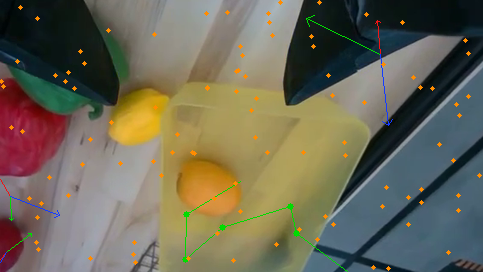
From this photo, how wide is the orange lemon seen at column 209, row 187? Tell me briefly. 2.9 inches, roughly.
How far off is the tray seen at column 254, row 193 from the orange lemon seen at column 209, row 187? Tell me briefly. It's about 3.8 inches.
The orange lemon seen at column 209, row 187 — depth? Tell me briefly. Roughly 11.8 inches.
